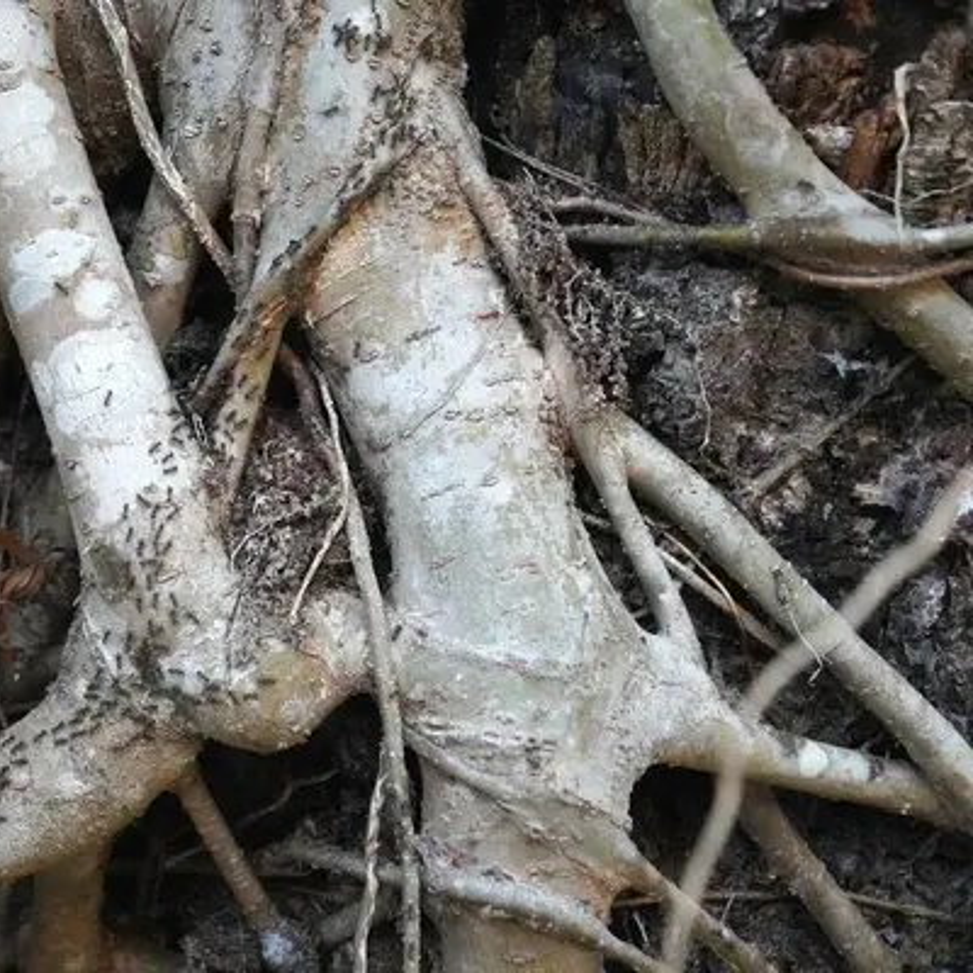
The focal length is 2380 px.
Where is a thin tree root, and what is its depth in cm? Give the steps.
Pixel: (570, 390)
Edges: (448, 108), (696, 653)
Apparent size = √((696 − 448)² + (653 − 108)²) = 599 px
Actual size ≈ 17.5 cm
Distance from the camera = focal length × actual size ÷ apparent size = 2380 × 17.5 ÷ 599 = 69.5 cm
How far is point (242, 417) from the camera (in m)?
0.703
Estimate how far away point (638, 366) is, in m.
0.725
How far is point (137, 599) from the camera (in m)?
0.675
